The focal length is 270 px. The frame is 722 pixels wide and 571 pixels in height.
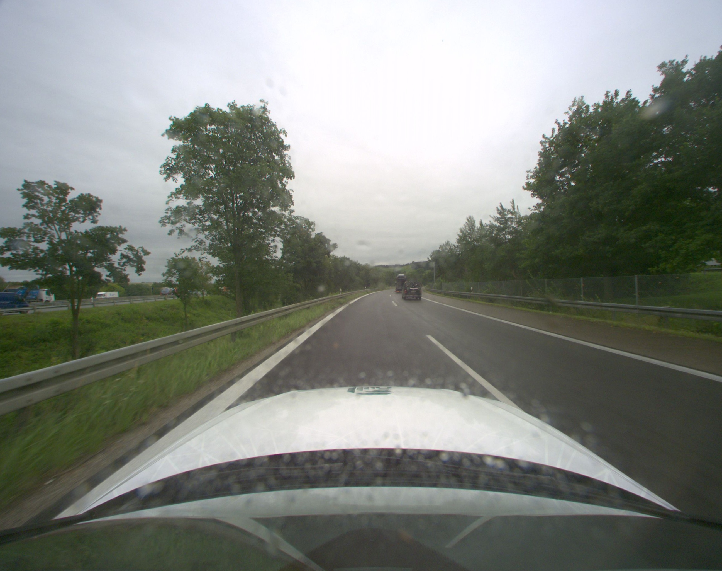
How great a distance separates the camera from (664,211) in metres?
15.6

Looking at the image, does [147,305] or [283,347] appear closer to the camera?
[283,347]

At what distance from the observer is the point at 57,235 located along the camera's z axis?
17928 mm

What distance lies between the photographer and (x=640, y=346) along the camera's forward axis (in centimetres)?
688

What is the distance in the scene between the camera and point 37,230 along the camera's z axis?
738 inches

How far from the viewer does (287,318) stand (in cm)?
1067

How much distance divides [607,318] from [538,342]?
7381 millimetres

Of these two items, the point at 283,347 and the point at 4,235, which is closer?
the point at 283,347

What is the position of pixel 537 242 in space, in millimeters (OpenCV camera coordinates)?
(12362, -2935, 19499)

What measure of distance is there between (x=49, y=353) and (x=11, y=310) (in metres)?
8.80

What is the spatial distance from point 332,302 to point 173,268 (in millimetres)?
26056

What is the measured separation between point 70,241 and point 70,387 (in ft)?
85.9

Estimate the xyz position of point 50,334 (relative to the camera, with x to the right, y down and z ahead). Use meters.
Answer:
(-25.95, 4.10, 22.23)

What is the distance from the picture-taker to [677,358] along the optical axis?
5.64 meters

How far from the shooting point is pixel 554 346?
685cm

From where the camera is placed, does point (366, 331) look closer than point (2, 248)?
Yes

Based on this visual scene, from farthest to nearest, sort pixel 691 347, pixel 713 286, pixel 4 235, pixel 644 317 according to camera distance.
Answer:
pixel 713 286 → pixel 4 235 → pixel 644 317 → pixel 691 347

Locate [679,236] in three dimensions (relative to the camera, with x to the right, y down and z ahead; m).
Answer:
(13.03, -1.93, 11.22)

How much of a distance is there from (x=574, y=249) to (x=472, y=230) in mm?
20438

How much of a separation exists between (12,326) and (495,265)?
141 feet

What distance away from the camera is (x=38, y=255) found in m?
17.9

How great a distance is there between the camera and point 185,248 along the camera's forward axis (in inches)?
657

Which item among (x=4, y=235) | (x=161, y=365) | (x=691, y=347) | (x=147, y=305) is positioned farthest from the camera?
(x=147, y=305)
